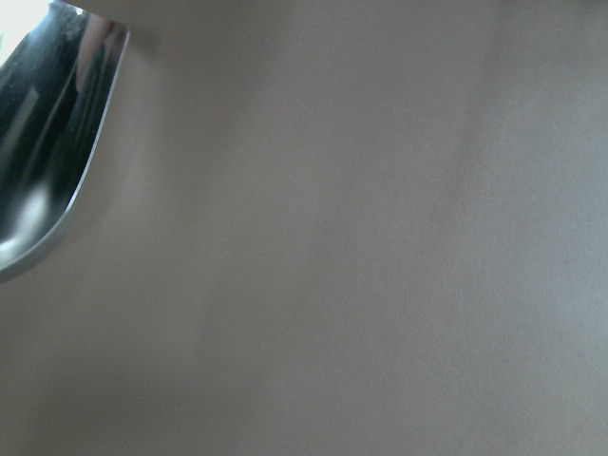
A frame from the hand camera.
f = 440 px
Q1. So how far is the spot at [153, 138] from the spot at [448, 442], in inches? Answer in JSON.
A1. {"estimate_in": 8.1}

Q2. What's the z-distance of the spot at [202, 280] from the camera, in inches? Answer in JSON.
A2. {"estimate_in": 8.3}

Q3. How far are the spot at [202, 280] and the spot at [549, 424] from each other, in inches? Answer in JSON.
A3. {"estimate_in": 7.2}

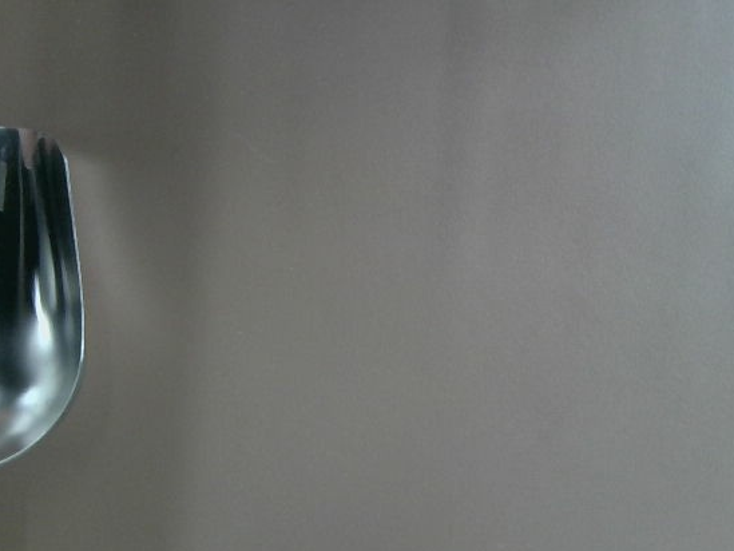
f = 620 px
Q4. So how far is the spot at [456, 68] from the spot at [576, 538], in inches? Answer in JSON.
A4. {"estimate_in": 9.6}

Q5. What's the z-distance of the spot at [689, 435] from the camera, in inches? Answer in JSON.
A5. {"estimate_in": 12.6}

Q6. How far are the spot at [30, 459] and the spot at [614, 11] from each other, in inches? Answer in JSON.
A6. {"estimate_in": 13.9}

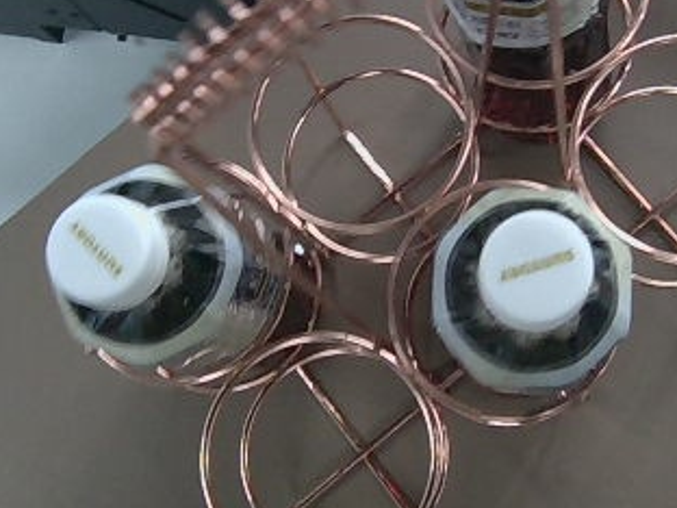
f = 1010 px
Q7. So how far is the spot at [42, 430] from the spot at [83, 90], in inches? Answer in JSON.
A7. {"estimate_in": 9.0}

Q8. What's the z-distance of the spot at [289, 192] from the camera, in inches? Answer in JSON.
A8. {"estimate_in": 19.8}

Q9. How far are the spot at [311, 131] and the spot at [435, 385] from each other, in inches? Answer in JSON.
A9. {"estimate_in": 5.5}

